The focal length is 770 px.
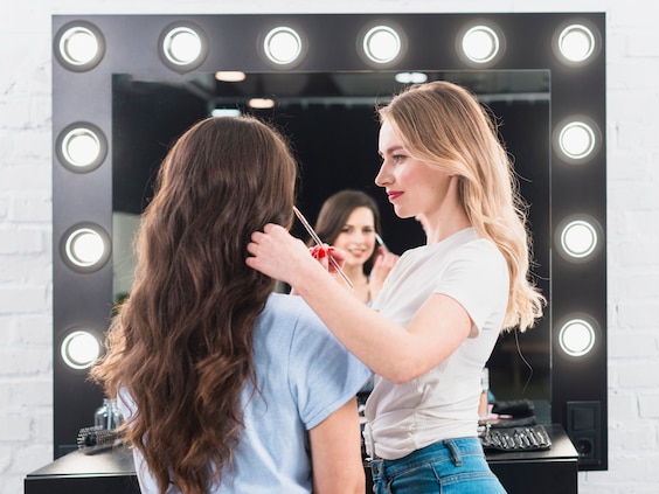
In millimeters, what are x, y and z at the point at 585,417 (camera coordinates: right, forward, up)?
(613, 1840, -408)

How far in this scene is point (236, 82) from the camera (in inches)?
72.5

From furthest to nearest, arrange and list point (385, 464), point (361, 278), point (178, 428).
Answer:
point (361, 278) > point (385, 464) > point (178, 428)

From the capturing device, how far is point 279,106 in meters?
1.84

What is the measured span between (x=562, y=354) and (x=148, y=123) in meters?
1.13

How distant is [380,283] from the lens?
1.81 metres

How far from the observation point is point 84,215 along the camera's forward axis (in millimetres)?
1827

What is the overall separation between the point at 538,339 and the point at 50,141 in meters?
1.29

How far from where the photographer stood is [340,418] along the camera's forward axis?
93cm

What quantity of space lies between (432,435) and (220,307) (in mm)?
401

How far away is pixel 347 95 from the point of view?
6.04 ft

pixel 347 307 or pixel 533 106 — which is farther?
pixel 533 106

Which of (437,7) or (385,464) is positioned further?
(437,7)

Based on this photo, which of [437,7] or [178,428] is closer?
[178,428]

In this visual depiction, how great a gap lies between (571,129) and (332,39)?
61 cm

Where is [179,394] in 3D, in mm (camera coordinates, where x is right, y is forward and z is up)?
(-176, 910, -173)

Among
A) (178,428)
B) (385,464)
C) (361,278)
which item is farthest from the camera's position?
(361,278)

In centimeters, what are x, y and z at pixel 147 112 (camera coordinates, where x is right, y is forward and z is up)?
(-43, 184, 32)

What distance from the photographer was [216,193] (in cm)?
91

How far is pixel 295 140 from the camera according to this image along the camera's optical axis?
1.84 metres

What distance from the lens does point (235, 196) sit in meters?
0.92

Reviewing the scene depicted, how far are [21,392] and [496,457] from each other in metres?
1.17

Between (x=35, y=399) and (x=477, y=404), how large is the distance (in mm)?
1210
